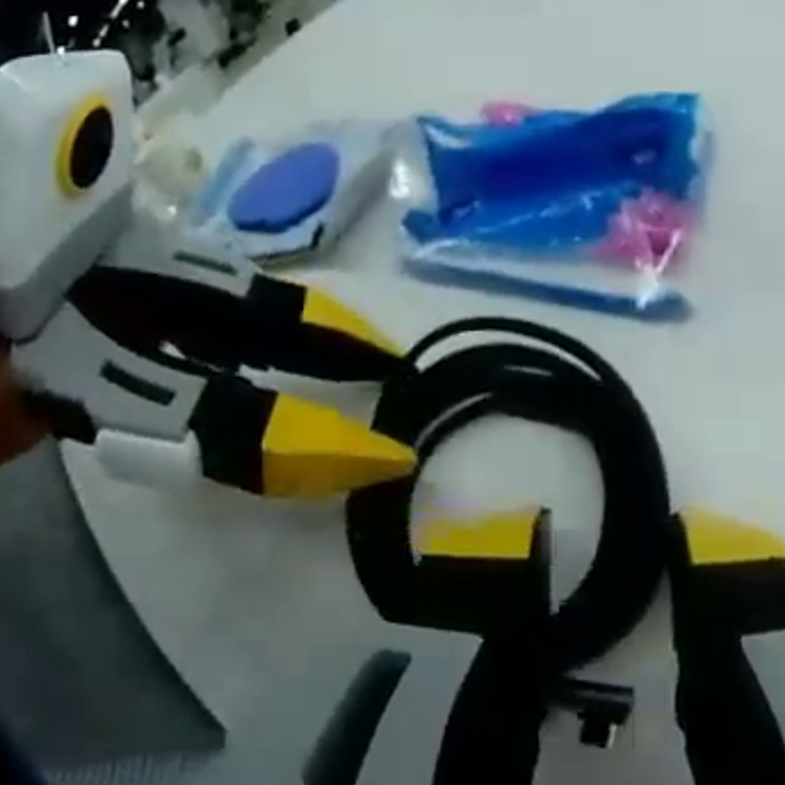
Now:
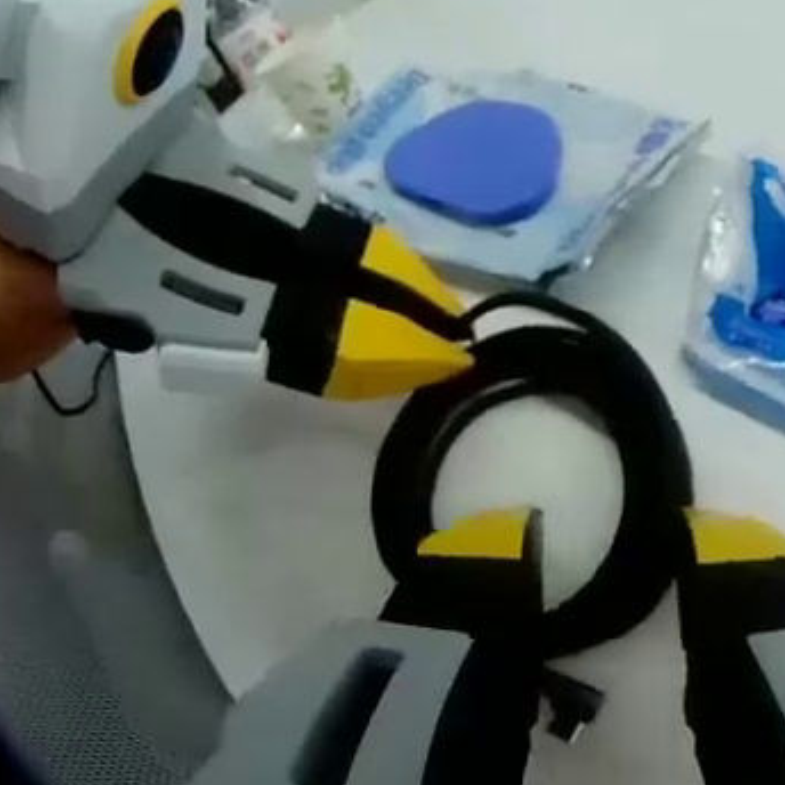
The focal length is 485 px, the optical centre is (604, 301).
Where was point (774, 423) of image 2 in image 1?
[457, 285]
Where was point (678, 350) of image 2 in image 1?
[398, 262]
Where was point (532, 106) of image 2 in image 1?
[321, 143]
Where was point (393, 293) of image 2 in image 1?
moved
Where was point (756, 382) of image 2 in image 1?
[440, 261]
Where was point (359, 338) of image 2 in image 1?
moved
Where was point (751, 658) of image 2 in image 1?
on the gripper
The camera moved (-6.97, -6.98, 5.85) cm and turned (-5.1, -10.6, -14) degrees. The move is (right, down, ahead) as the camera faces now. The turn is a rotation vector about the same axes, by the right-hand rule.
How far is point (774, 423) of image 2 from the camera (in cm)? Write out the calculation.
In image 1: (457, 285)
Lens distortion: too large to triangulate
Depth by eye ≈ 13.6 cm
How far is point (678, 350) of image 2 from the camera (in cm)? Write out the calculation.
In image 1: (398, 262)
Lens distortion: too large to triangulate
Depth by eye ≈ 15.8 cm
